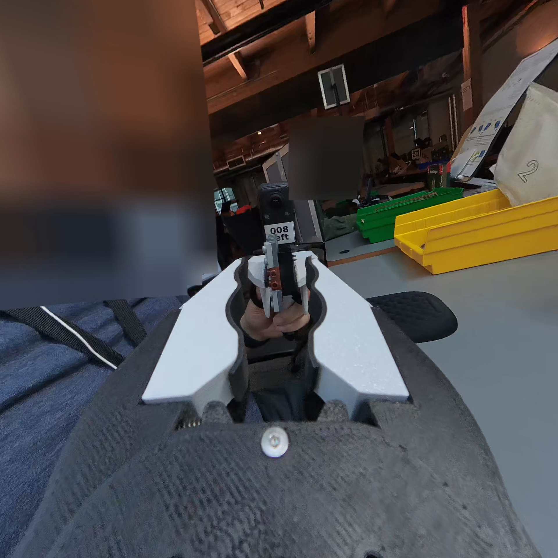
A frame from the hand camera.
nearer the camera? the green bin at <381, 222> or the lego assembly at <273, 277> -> lego assembly
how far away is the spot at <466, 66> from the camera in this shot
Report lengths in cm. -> 395.0
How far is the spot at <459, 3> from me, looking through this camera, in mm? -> 3601
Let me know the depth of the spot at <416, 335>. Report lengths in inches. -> 12.6
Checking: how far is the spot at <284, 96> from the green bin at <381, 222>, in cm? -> 494.4
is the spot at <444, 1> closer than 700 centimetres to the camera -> Yes
